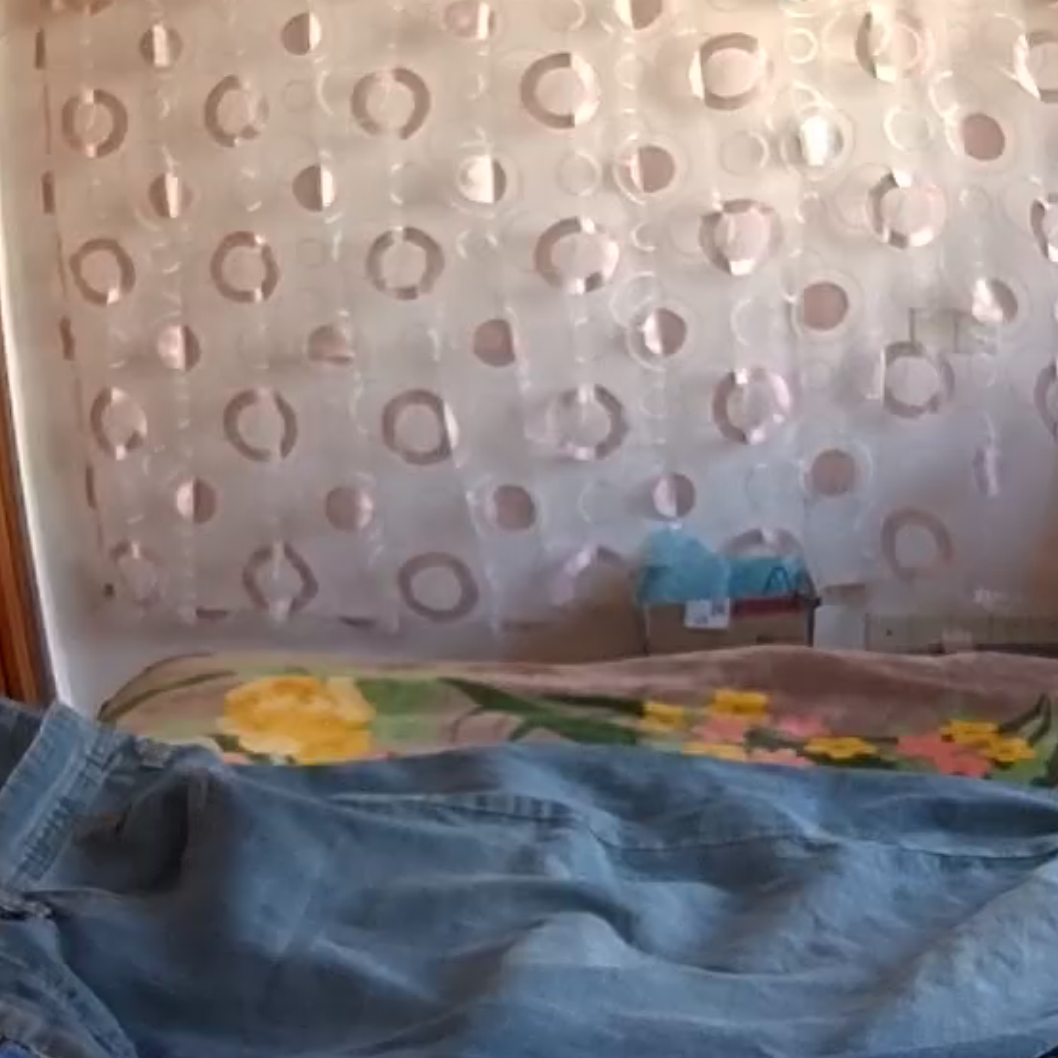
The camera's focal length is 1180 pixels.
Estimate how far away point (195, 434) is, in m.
2.255
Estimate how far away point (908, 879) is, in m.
0.481
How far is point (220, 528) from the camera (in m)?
2.312
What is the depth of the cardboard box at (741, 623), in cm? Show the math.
Real size ≈ 29.9 cm
Edges: (644, 629), (812, 620)
Size in pixels = √((812 - 644)² + (629 - 620)²) = 168 px
Depth = focal length × real size / size in pixels = 1180 × 29.9 / 168 = 210.0 cm
